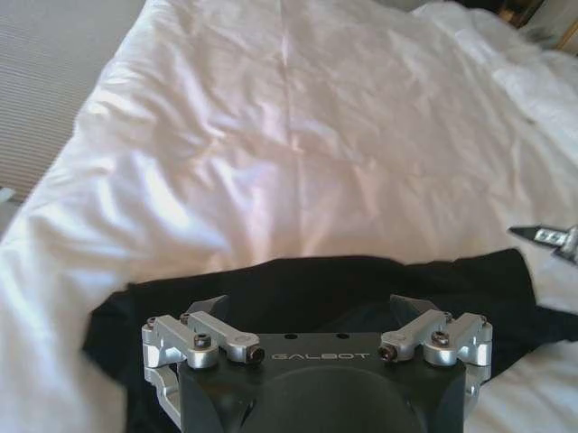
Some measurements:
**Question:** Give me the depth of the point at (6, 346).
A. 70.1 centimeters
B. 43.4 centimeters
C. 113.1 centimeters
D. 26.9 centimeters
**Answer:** D

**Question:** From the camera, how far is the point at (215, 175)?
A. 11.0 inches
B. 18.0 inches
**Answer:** B

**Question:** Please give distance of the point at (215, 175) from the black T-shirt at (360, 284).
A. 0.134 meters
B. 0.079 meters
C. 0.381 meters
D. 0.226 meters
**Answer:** D

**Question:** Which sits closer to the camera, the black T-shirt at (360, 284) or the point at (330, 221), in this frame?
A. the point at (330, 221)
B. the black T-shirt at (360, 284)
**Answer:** B

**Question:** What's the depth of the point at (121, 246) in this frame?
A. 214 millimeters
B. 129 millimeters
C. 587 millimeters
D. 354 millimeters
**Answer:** D

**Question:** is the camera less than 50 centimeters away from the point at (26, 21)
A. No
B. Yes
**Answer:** A

